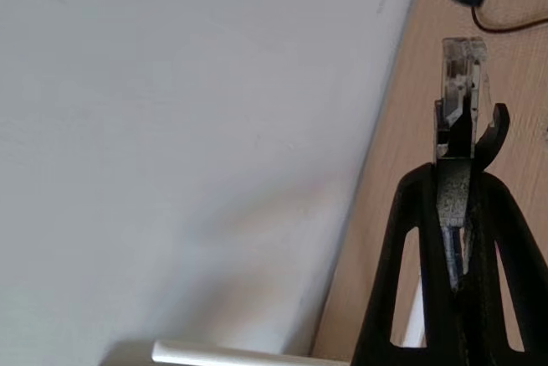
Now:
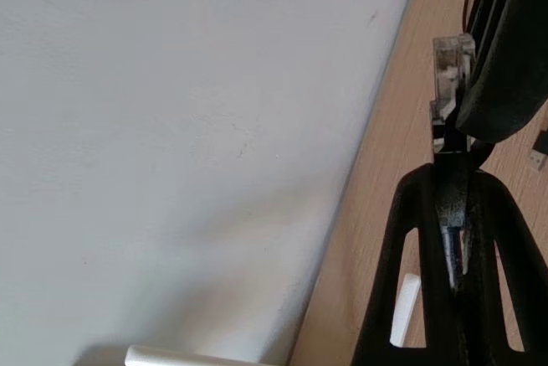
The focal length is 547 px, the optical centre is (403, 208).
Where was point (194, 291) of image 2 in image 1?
[216, 286]
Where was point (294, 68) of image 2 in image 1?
[305, 60]
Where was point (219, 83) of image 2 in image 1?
[232, 78]
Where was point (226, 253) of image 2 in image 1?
[245, 247]
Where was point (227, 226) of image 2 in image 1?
[245, 220]
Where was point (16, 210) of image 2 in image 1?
[40, 211]
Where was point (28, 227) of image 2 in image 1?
[53, 227]
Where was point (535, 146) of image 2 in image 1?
out of view
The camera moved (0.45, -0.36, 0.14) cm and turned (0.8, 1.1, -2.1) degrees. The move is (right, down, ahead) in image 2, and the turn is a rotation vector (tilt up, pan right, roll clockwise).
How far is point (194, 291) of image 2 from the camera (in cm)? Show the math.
Same point in image 1: (216, 286)
Lens distortion: small
Without the rotation = (216, 286) rotated by (-0.8, -1.1, 2.1) degrees = (201, 287)
Parallax in x = 201 - 194 = 7 px, too small to triangulate
Depth ≈ 43.7 cm
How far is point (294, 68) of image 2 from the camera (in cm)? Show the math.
Same point in image 1: (305, 60)
Lens distortion: small
Without the rotation = (305, 60) rotated by (-0.8, -1.1, 2.1) degrees = (300, 64)
Parallax in x = 300 - 294 = 6 px, too small to triangulate
Depth ≈ 46.3 cm
